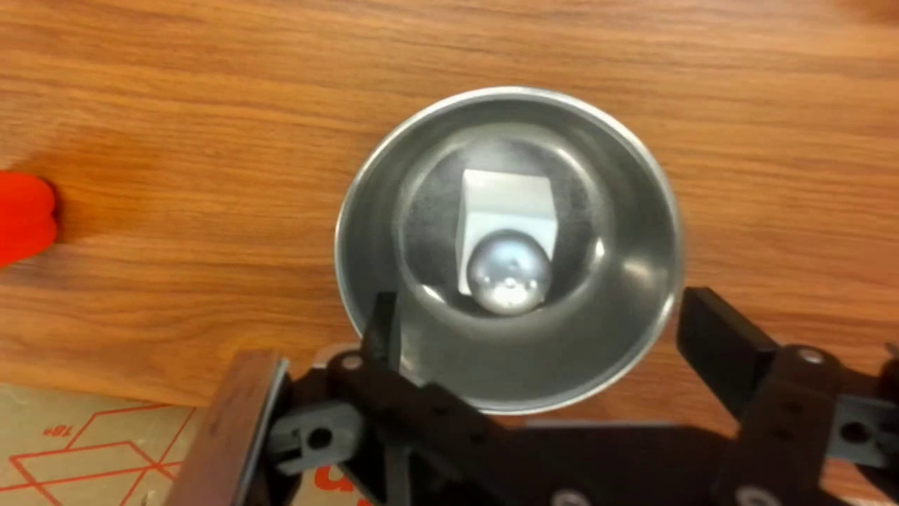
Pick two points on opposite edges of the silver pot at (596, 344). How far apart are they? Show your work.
True span ~ 12.3 cm
Opposite edges: (377, 146), (646, 352)
Apparent span = sqrt((646 - 377)**2 + (352 - 146)**2) = 339 px
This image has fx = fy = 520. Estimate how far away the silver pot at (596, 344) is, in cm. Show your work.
Depth = focal length * true span / apparent span = 520 * 12.3 / 339 = 18.9 cm
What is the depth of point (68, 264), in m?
0.245
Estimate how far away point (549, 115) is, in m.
0.184
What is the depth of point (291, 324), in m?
0.246
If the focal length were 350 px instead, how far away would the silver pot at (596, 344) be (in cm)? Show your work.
Depth = focal length * true span / apparent span = 350 * 12.3 / 339 = 12.7 cm
